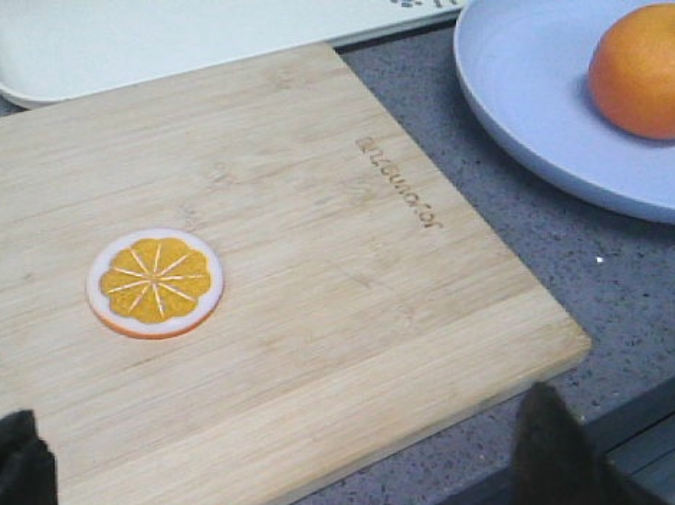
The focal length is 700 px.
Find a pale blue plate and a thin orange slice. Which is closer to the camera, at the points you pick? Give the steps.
Pale blue plate: pixel (523, 51), depth ≈ 44.6 cm
Thin orange slice: pixel (154, 284), depth ≈ 30.0 cm
Depths: 30.0 < 44.6
Closer: thin orange slice
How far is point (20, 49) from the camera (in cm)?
41.3
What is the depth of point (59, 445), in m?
0.258
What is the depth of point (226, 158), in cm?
35.4
